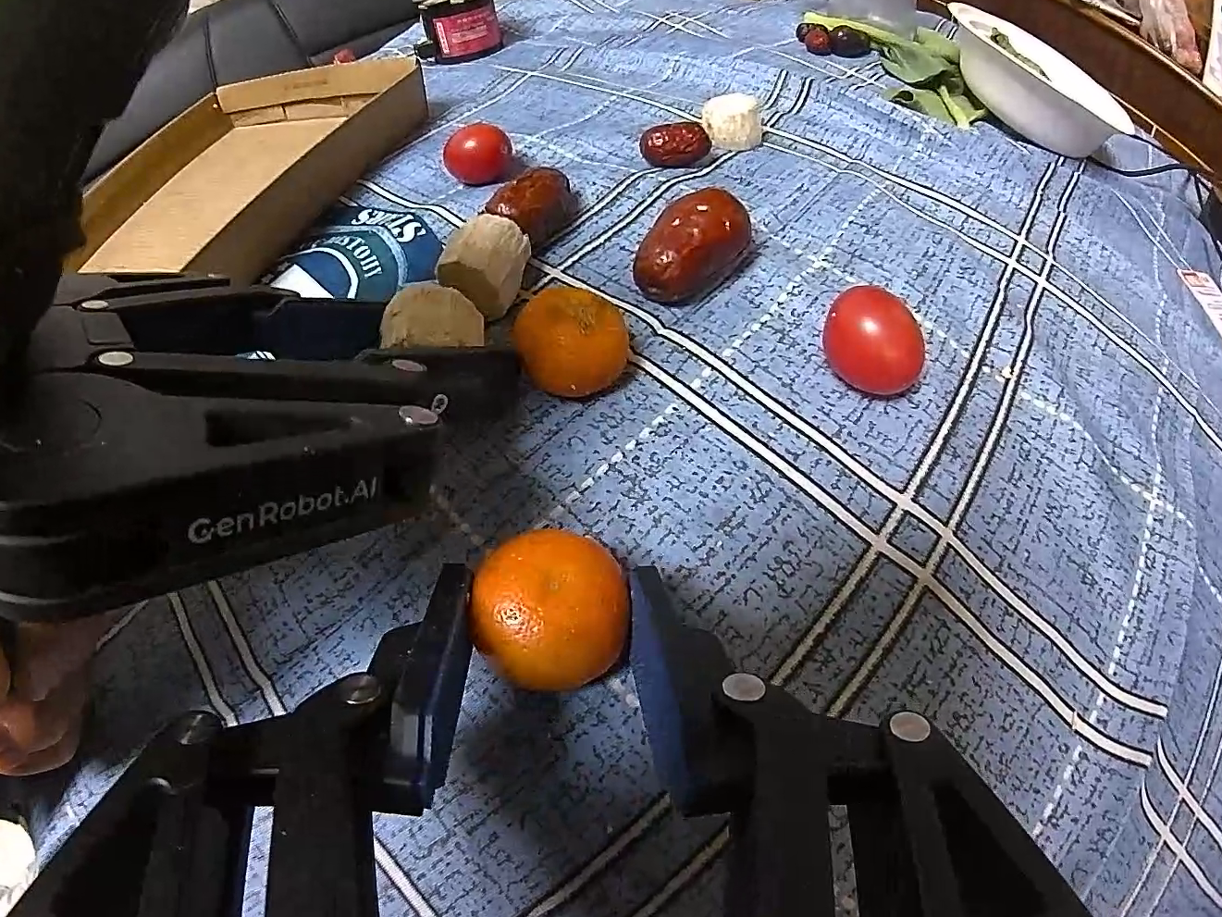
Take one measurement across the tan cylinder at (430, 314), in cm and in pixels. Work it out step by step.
Actual size: about 2.8 cm
Opposite edges: (383, 316), (480, 313)
Size in pixels = sqrt((480 - 383)^2 + (316 - 313)^2) = 97 px
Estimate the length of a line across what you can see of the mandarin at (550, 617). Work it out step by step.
Actual size: about 3.4 cm
Opposite edges: (550, 527), (550, 692)
Size in pixels = 692 - 527 = 165 px
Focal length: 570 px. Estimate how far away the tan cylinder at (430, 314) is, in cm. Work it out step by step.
Distance = focal length * actual size / size in pixels = 570 * 2.8 / 97 = 16.5 cm
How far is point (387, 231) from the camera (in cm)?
23.0
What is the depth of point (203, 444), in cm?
6.7
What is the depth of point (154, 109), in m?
0.819
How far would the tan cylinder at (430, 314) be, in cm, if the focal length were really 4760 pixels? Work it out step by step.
Distance = focal length * actual size / size in pixels = 4760 * 2.8 / 97 = 137.4 cm
